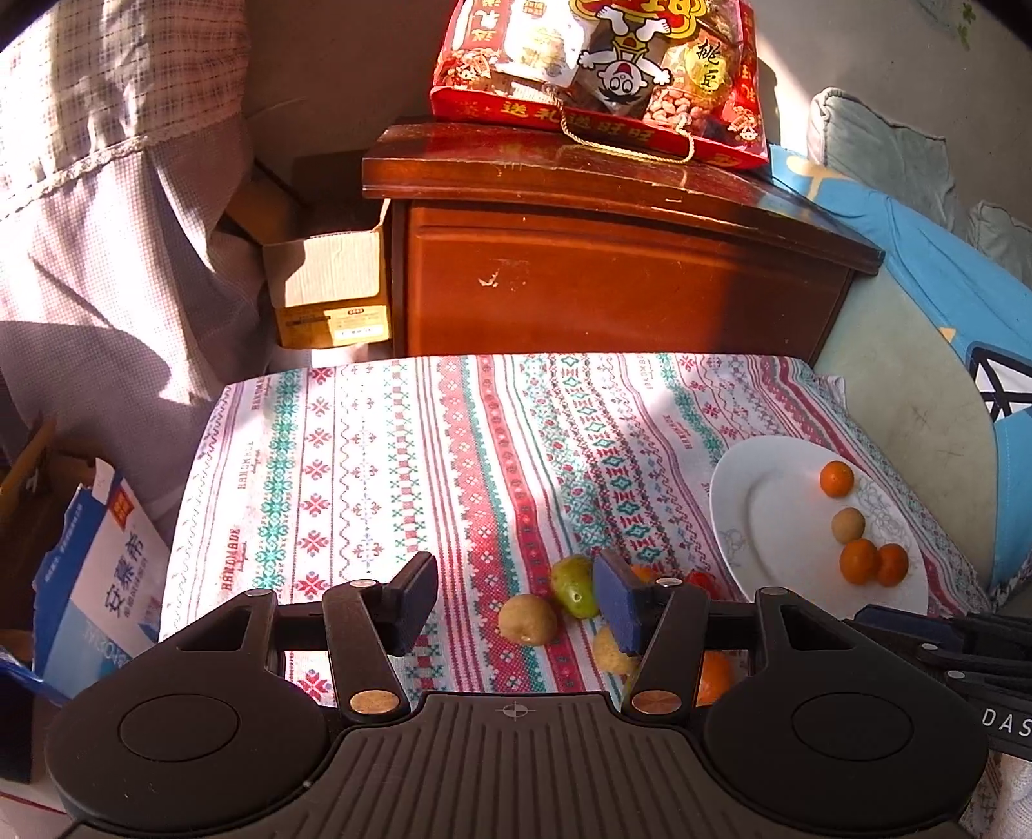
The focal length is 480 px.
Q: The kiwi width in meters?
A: 0.030 m wide.
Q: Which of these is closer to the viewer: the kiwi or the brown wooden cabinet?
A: I'd say the kiwi.
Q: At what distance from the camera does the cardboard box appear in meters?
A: I'd say 0.454 m.
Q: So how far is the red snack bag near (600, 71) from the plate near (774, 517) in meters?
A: 0.463 m
